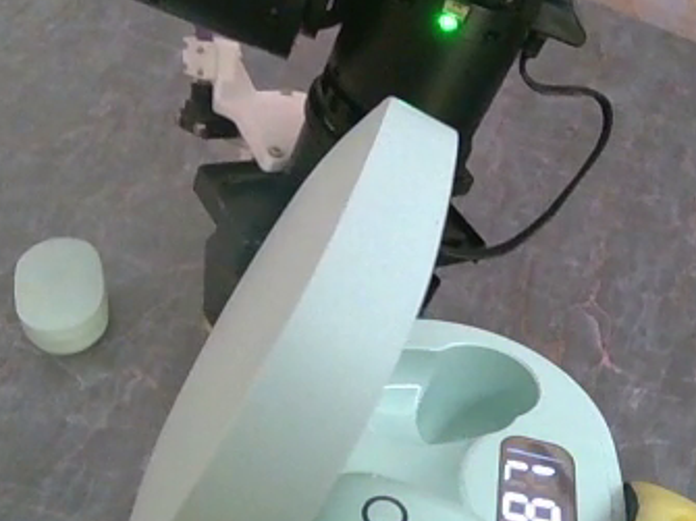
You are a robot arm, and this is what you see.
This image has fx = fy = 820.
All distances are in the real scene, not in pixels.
Measured point to point, the spot at pixel column 437, row 474 and the spot at pixel column 624, row 131 are fifty centimetres apart.
In camera coordinates, the spot at pixel column 393, row 17 has a depth of twenty-four centimetres.
The range from the camera to the spot at pixel column 36, row 515 is thirty-five centimetres.
The camera depth at the spot at pixel column 437, row 474 is nine centimetres.
